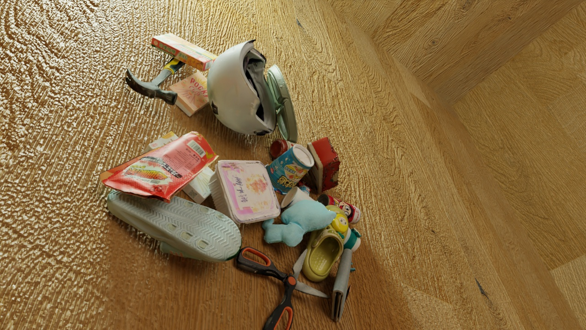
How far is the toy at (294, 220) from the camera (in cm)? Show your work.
Opposite edges: (265, 241), (325, 206)
True span ≈ 15.7 cm
Span in pixels = √((325 − 265)² + (241 − 206)²) = 69 px
Focal length ≈ 420 px
Distance from the camera = focal length × true span / span in pixels = 420 × 15.7 / 69 = 95.6 cm
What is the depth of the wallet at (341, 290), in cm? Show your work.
Opposite edges: (351, 249), (333, 320)
True span ≈ 16.3 cm
Span in pixels = √((351 − 333)² + (320 − 249)²) = 73 px
Distance from the camera = focal length × true span / span in pixels = 420 × 16.3 / 73 = 93.8 cm
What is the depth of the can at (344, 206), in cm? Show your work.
Opposite edges: (320, 194), (358, 221)
True span ≈ 12.9 cm
Span in pixels = √((358 − 320)² + (221 − 194)²) = 47 px
Distance from the camera = focal length × true span / span in pixels = 420 × 12.9 / 47 = 115.3 cm
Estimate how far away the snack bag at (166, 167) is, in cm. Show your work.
Opposite edges: (107, 186), (206, 140)
True span ≈ 20.0 cm
Span in pixels = √((206 − 107)² + (186 − 140)²) = 109 px
Distance from the camera = focal length × true span / span in pixels = 420 × 20.0 / 109 = 77.1 cm
